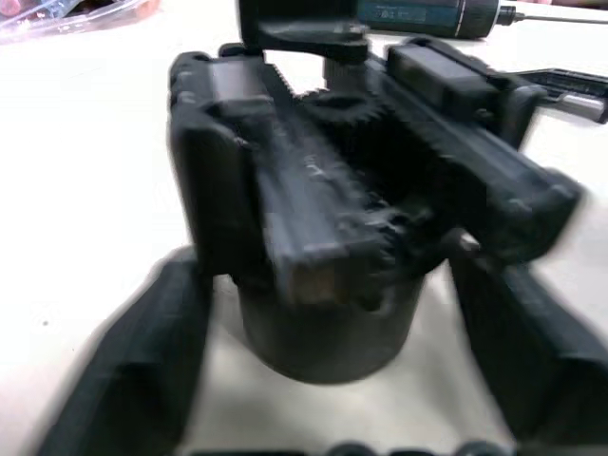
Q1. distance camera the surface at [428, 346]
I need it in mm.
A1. 101mm

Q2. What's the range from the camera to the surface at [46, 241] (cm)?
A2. 13.3cm

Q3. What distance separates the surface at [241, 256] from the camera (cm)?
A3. 7.5cm

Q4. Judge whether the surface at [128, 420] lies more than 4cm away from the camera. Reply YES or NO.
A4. YES

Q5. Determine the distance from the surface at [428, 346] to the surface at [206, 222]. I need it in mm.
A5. 71mm

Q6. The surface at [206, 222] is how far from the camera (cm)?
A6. 6.8cm

